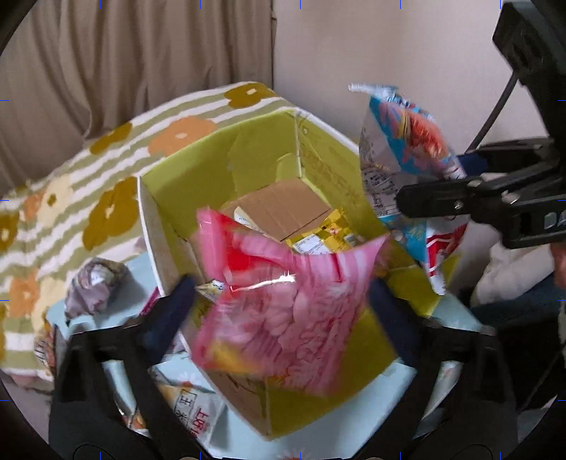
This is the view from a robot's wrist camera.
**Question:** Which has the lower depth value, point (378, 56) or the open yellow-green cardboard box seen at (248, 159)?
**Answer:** The open yellow-green cardboard box seen at (248, 159).

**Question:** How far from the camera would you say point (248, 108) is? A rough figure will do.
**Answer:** 0.89 meters.

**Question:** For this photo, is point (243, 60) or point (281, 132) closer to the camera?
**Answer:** Point (281, 132).

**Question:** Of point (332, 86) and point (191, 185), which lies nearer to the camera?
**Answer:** Point (191, 185).

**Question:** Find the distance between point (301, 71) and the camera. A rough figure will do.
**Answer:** 1.02 meters.

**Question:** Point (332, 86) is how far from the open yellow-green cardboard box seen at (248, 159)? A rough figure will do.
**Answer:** 0.85 meters.

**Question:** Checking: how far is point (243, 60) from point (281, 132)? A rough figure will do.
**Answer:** 1.16 meters.

